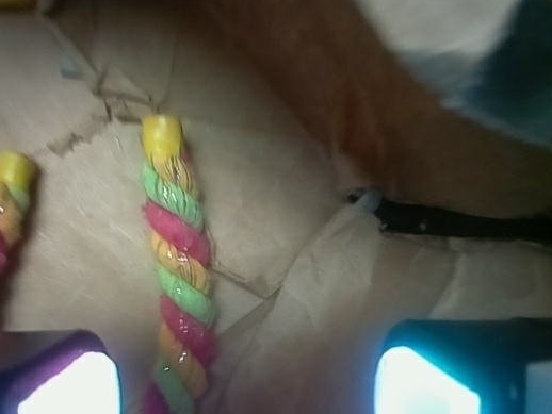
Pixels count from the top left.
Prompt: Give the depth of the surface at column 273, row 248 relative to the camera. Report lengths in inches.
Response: 5.0 inches.

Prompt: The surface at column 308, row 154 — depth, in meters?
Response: 0.135 meters.

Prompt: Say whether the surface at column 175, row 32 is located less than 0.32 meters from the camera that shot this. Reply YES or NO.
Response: YES.

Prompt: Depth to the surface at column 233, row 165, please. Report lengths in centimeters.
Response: 13.2 centimeters.

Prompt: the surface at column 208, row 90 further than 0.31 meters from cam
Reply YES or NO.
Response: NO.

